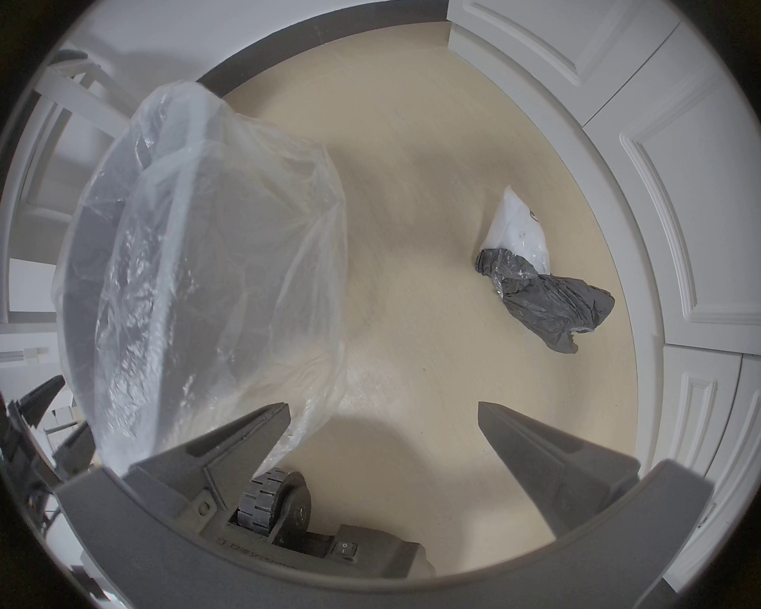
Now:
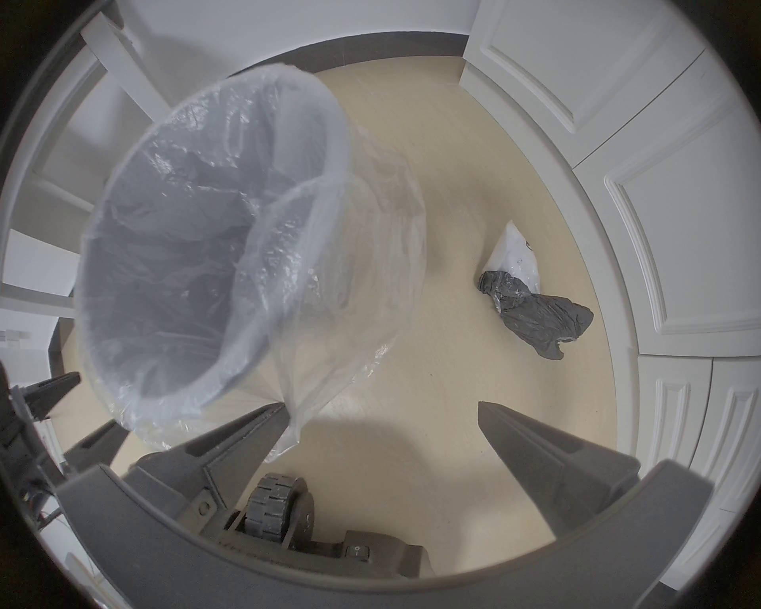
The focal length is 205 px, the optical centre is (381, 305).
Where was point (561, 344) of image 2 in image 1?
[576, 335]
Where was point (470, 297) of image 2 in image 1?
[468, 280]
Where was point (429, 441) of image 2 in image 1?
[425, 439]
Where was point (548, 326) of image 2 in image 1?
[558, 314]
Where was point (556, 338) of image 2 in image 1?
[568, 328]
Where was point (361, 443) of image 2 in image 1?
[352, 439]
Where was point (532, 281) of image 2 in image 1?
[539, 259]
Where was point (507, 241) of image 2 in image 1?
[506, 211]
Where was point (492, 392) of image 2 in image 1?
[496, 388]
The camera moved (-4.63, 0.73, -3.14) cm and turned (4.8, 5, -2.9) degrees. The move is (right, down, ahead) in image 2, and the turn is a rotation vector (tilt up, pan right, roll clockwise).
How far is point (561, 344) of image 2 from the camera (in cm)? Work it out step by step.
Same point in image 1: (576, 335)
Lens distortion: too large to triangulate
Depth ≈ 31.6 cm
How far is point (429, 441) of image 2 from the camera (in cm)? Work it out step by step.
Same point in image 1: (425, 439)
Lens distortion: too large to triangulate
Depth ≈ 29.1 cm
